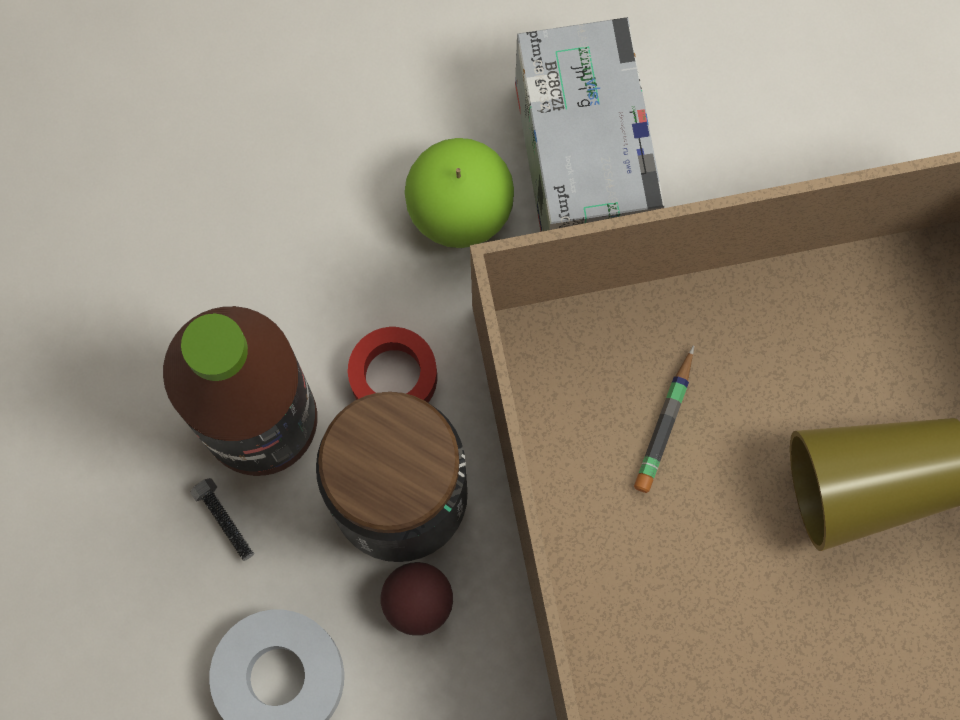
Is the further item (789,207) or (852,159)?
(852,159)

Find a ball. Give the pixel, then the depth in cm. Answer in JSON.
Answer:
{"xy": [416, 598], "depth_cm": 94.3}

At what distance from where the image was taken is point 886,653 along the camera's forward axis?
3.186ft

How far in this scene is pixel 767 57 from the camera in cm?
105.7

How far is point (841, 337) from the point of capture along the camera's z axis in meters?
1.013

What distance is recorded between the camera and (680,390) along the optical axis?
998mm

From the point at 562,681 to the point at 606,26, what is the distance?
0.366 meters

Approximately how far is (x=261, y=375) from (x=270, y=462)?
11.3 cm

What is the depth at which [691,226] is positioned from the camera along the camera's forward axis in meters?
0.931

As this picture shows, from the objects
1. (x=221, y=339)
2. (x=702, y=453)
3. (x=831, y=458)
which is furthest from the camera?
(x=702, y=453)

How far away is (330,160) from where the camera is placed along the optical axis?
1.044 m

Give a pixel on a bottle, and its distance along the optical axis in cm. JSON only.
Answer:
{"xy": [241, 390], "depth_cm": 86.1}

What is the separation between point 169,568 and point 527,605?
202 mm

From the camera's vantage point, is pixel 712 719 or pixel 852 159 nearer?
pixel 712 719

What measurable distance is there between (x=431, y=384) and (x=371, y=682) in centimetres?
16.9

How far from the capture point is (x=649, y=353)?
1012mm

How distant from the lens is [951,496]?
0.943m

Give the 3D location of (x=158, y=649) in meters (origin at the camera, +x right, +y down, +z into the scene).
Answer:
(-0.178, 0.161, 0.977)

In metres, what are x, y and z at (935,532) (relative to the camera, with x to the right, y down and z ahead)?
(0.255, 0.097, 0.987)
